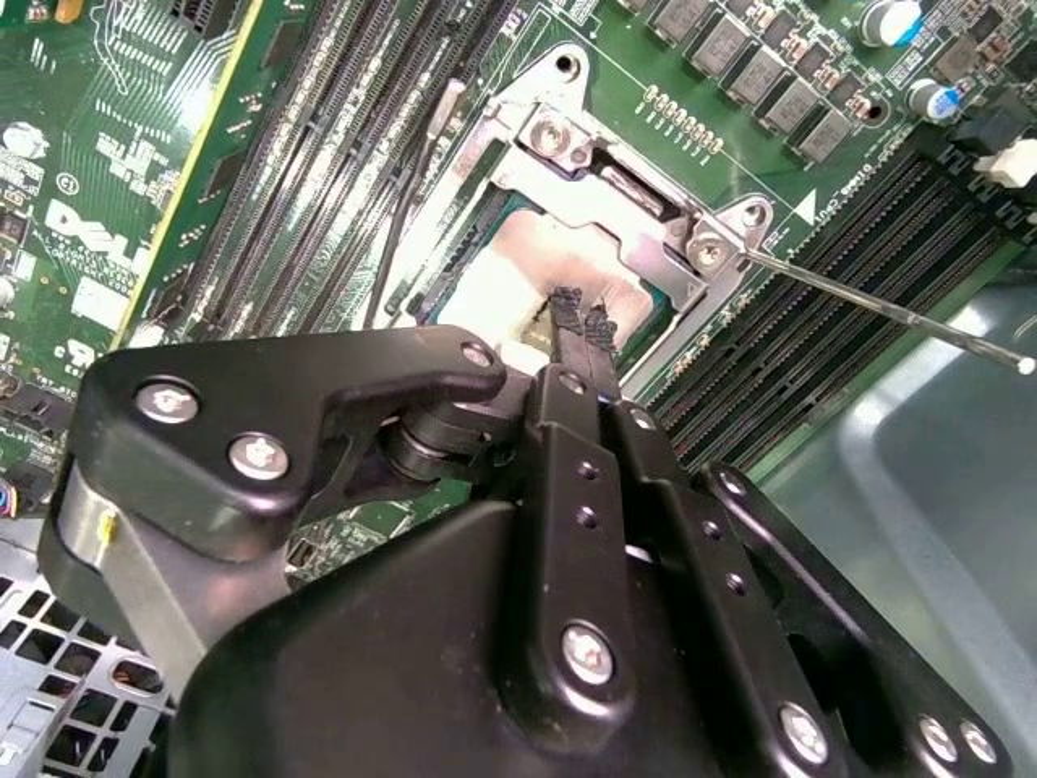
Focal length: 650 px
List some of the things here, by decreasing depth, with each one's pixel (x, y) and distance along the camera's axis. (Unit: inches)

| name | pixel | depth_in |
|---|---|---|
| perforated metal grille | [76, 701] | 8.6 |
| green motherboard | [166, 175] | 5.9 |
| green circuit board | [127, 133] | 5.7 |
| cylindrical capacitor | [929, 99] | 5.2 |

